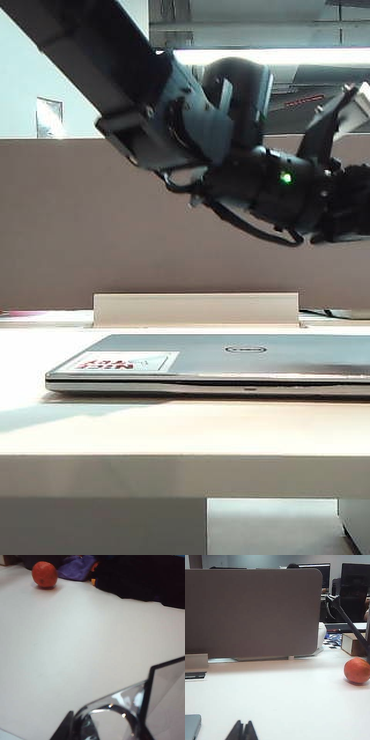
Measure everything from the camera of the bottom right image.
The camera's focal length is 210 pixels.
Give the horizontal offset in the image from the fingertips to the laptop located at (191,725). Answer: 14.4 centimetres left.
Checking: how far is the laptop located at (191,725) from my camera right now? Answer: About 43.2 centimetres.
